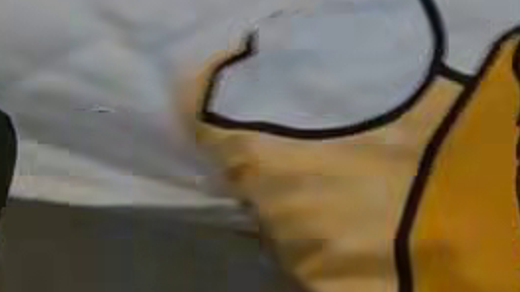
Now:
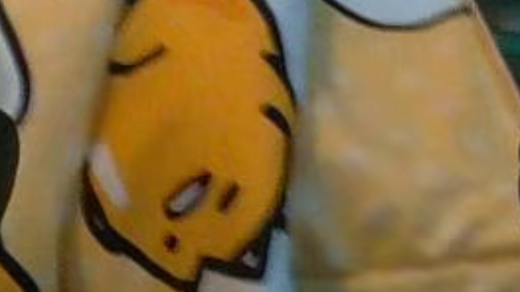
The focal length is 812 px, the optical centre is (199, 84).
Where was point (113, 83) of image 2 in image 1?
out of view
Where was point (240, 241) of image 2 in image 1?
out of view
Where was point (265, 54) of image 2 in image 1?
out of view
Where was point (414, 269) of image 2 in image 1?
out of view
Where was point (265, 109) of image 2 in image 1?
out of view
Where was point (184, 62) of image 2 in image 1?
out of view
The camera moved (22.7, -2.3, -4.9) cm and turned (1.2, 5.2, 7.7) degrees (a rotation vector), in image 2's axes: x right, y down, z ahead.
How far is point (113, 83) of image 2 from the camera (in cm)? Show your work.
In image 1: out of view, so can't triangulate
Estimated depth ≈ 34.2 cm
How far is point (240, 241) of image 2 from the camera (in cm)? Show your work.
In image 1: out of view, so can't triangulate
Estimated depth ≈ 27.2 cm
